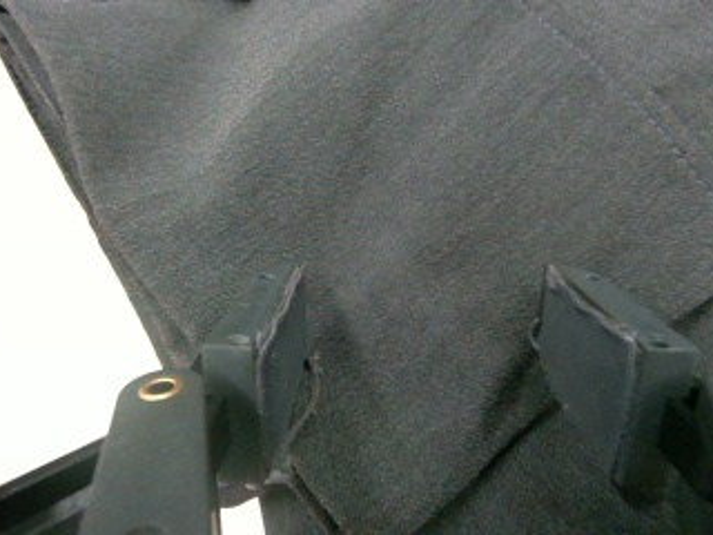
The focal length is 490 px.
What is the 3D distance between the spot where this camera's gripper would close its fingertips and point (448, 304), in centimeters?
2.2

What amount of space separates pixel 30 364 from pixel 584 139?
0.188 meters

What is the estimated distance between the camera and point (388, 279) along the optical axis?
0.140m

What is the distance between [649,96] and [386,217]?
0.099 m

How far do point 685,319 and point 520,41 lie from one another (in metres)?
0.110

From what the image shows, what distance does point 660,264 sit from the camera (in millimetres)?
128

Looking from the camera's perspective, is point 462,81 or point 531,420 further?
point 462,81

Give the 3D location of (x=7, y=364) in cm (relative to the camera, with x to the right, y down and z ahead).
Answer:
(-10.5, 2.9, 15.1)

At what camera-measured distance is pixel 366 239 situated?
5.94 inches

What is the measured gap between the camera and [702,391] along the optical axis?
0.064m

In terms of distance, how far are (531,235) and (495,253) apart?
1.2 cm

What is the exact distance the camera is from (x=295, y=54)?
18.4 centimetres

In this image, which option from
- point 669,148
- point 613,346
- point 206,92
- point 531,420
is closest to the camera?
point 613,346

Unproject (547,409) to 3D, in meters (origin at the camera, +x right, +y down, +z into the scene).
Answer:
(0.045, 0.033, 0.111)

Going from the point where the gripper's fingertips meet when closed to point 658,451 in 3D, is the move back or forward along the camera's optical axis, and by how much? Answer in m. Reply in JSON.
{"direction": "back", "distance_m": 0.042}

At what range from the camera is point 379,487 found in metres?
0.108

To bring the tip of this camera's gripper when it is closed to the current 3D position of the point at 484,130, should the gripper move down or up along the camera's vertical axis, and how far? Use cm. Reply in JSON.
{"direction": "up", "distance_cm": 5.3}

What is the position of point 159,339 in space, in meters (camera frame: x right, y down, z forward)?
(-0.055, 0.020, 0.139)

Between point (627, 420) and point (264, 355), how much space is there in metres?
0.055

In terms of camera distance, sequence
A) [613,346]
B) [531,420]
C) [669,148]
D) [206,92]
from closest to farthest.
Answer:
[613,346]
[531,420]
[669,148]
[206,92]

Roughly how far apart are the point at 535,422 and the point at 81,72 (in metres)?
0.200

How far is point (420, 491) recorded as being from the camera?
10.6 cm

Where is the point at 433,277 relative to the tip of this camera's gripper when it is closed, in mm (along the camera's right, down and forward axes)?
(7, -4, 25)

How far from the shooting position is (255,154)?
0.166 m

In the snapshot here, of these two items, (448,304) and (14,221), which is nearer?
(448,304)

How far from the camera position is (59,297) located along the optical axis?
0.524ft
